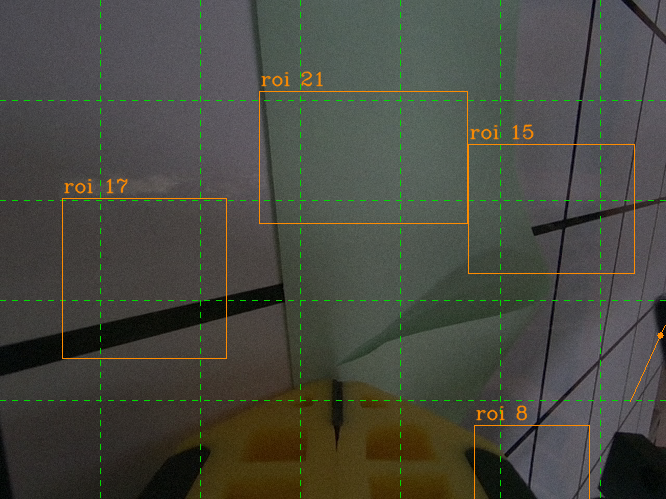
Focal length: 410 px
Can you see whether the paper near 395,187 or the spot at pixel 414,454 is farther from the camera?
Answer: The more distant is the paper near 395,187.
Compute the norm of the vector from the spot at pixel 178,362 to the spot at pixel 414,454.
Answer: I'd say 4.4 cm.
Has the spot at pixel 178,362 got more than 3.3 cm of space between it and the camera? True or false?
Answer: True
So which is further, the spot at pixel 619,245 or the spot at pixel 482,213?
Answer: Probably the spot at pixel 619,245.
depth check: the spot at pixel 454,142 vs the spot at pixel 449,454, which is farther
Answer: The spot at pixel 454,142 is deeper.
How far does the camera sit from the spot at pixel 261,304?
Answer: Depth: 7.9 cm.
